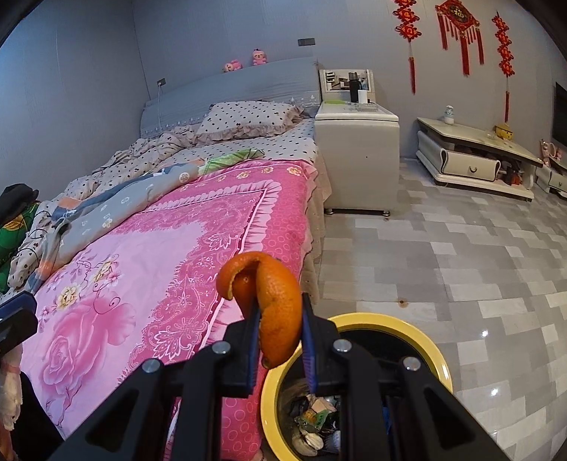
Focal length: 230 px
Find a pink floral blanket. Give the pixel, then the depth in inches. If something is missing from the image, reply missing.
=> <167, 261>, 17.9 inches
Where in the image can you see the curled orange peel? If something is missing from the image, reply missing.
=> <275, 309>
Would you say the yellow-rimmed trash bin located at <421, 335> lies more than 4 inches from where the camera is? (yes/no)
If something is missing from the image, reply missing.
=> Yes.
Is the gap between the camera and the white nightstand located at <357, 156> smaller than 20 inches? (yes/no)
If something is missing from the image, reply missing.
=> No.
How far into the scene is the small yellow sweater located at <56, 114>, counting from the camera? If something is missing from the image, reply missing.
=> missing
